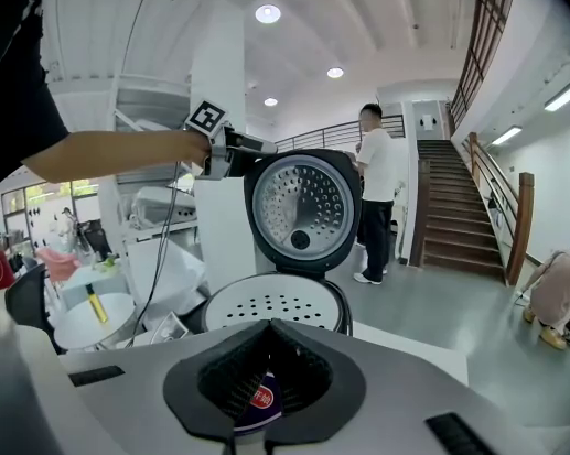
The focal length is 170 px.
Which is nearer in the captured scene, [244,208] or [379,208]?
[244,208]

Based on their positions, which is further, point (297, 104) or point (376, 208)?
point (297, 104)

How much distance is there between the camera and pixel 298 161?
1.112 ft

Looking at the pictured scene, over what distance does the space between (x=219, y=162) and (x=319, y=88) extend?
26.679 feet

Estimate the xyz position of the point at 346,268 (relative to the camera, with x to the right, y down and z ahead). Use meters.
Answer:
(0.788, 0.508, 2.026)

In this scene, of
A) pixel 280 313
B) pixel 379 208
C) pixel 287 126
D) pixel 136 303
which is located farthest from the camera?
pixel 287 126

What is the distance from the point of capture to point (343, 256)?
0.347 m

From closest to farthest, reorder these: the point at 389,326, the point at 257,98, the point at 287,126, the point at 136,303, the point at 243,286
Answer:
the point at 243,286 → the point at 136,303 → the point at 389,326 → the point at 257,98 → the point at 287,126

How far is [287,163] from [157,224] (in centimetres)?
85.2

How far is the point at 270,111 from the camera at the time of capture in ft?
22.481

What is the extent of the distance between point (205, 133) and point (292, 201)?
226 mm

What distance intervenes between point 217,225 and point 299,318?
2.299ft

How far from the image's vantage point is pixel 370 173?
1410 mm

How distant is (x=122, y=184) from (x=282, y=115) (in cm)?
769.3

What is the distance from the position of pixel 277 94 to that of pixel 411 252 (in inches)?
295.15

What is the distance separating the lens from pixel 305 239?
15.17 inches

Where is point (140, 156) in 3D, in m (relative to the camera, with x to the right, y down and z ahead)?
(-0.240, -0.125, 0.214)

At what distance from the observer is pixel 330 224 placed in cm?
35.4

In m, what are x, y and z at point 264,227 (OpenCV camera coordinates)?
(-0.052, 0.000, 0.417)

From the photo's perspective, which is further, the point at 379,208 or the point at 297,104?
the point at 297,104

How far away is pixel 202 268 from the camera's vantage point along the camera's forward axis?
1.227 m

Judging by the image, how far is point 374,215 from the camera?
150.1 centimetres

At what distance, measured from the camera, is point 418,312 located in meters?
1.110
